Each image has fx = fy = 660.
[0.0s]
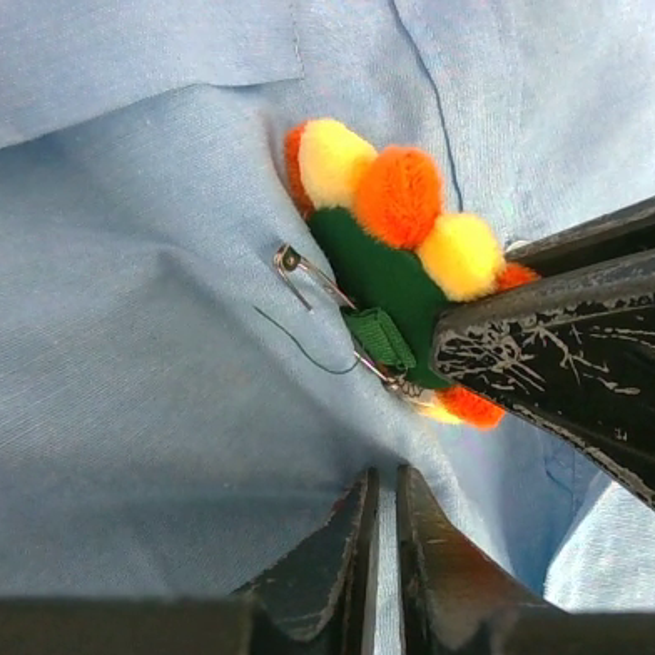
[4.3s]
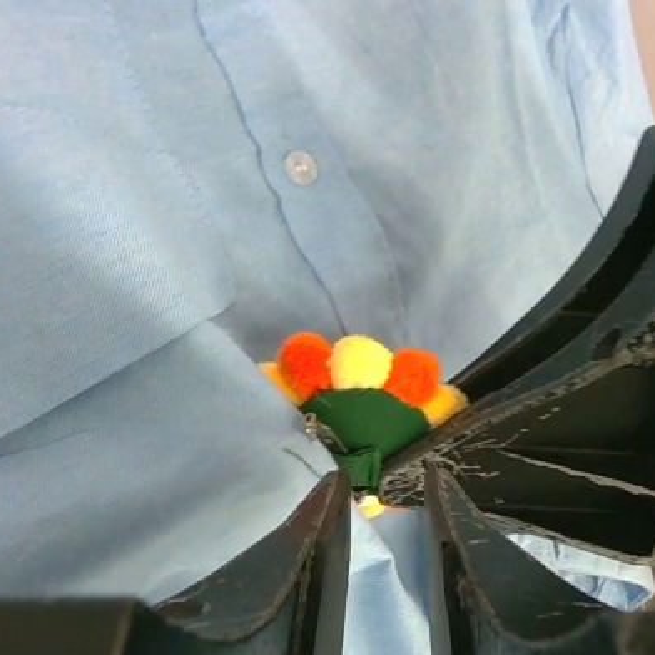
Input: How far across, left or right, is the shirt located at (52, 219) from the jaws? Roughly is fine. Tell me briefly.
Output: 8cm left.
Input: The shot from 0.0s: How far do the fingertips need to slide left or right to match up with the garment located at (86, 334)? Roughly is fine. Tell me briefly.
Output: Close to 5cm left.
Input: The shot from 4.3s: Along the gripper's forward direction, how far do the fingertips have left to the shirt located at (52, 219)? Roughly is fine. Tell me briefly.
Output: 5cm ahead.
